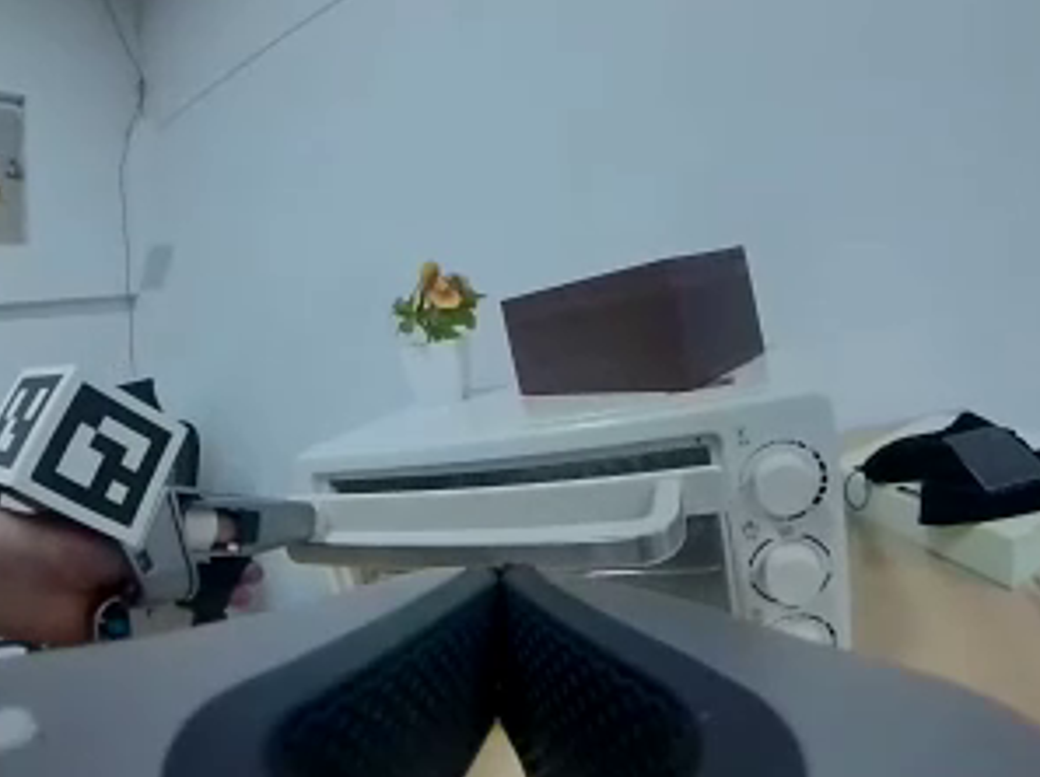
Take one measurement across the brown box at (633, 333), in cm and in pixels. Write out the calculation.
Real size: about 22.0 cm
Endpoints: (516, 360), (755, 307)
Apparent size = sqrt((755 - 516)^2 + (360 - 307)^2) = 245 px
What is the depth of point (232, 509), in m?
0.268
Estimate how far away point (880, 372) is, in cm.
93.3
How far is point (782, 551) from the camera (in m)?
0.304
